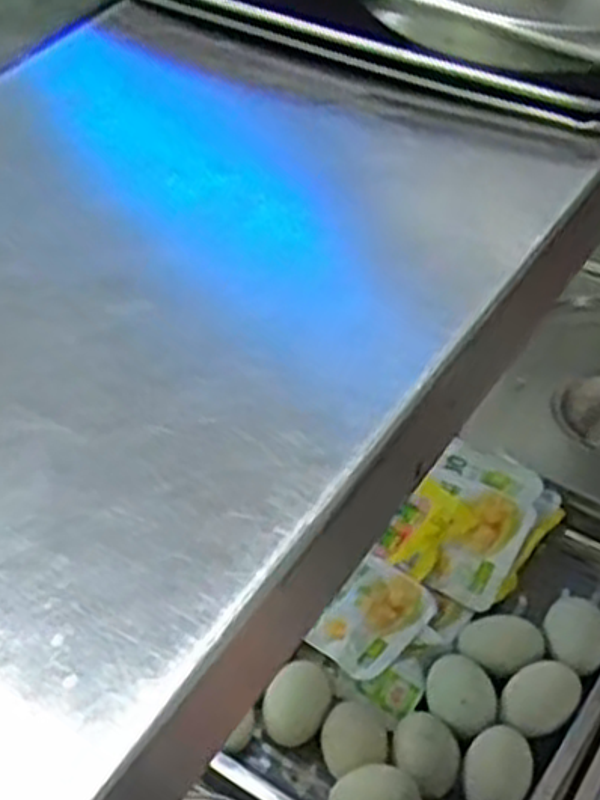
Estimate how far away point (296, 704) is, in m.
0.70
